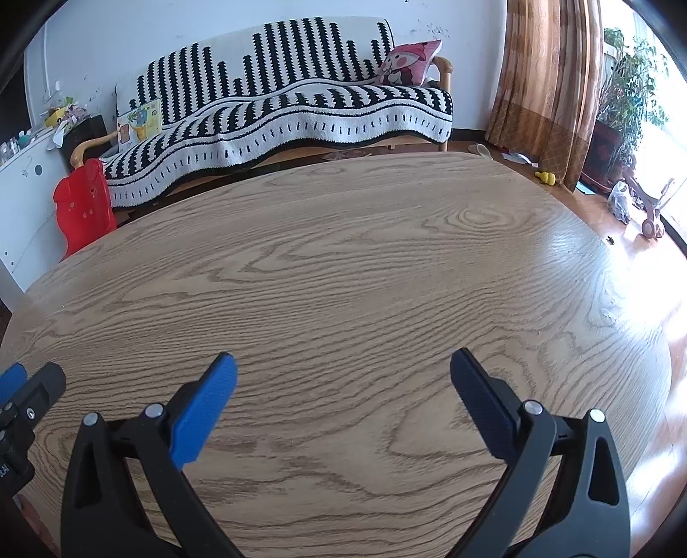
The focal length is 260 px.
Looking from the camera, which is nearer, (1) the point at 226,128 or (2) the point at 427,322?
(2) the point at 427,322

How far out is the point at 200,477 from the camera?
0.111m

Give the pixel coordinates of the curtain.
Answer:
(545, 86)

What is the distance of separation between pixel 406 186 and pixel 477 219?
102mm

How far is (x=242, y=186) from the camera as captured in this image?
351mm

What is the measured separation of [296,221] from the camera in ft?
0.908

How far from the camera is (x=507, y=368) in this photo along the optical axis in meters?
0.152

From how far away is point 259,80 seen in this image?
96.4 cm

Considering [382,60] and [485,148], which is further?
[485,148]

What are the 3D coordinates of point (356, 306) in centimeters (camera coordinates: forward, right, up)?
(19.7, 0.9, -1.9)

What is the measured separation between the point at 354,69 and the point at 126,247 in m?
1.326

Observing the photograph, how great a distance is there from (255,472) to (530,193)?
46.1 centimetres

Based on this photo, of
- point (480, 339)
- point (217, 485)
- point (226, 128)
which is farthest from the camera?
point (226, 128)

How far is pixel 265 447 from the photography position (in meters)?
0.129

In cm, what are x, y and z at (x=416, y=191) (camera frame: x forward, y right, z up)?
(31.0, 9.0, 11.3)

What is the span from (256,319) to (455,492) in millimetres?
182

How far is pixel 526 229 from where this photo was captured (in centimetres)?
25.5

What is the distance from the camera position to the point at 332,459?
0.125 m
